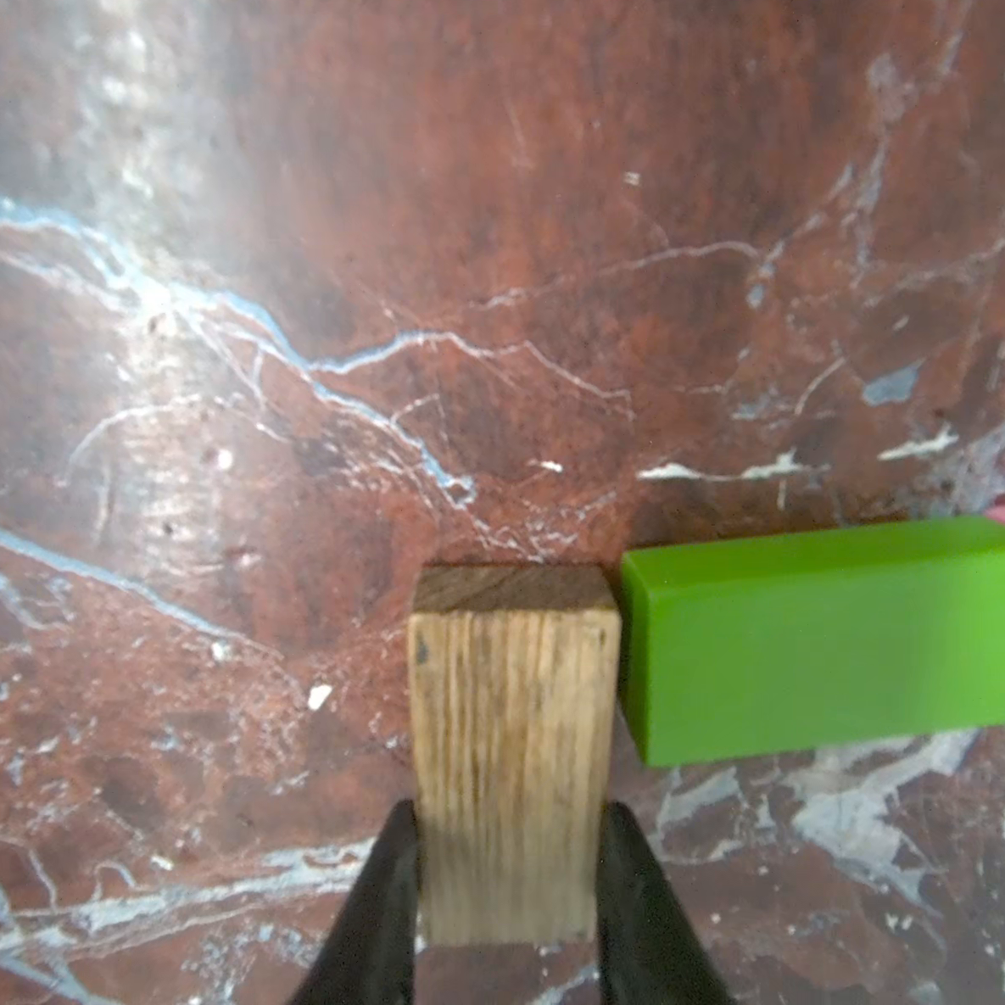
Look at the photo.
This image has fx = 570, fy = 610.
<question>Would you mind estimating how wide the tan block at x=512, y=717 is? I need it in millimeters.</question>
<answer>Just about 29 mm.</answer>
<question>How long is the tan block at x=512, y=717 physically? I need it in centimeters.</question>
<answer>It measures roughly 5.8 cm.</answer>
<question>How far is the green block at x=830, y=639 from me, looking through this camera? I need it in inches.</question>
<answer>Around 3.3 in.</answer>
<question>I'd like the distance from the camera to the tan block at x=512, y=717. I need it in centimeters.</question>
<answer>I'd estimate 8.2 cm.</answer>
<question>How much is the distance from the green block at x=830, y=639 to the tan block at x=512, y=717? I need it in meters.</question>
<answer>About 0.048 m.</answer>
